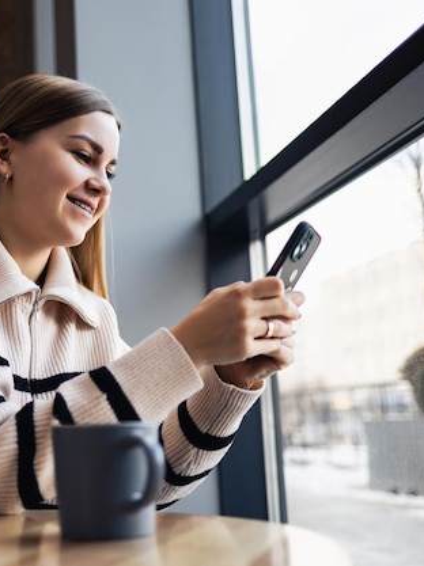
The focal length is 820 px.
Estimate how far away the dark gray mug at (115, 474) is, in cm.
64.5
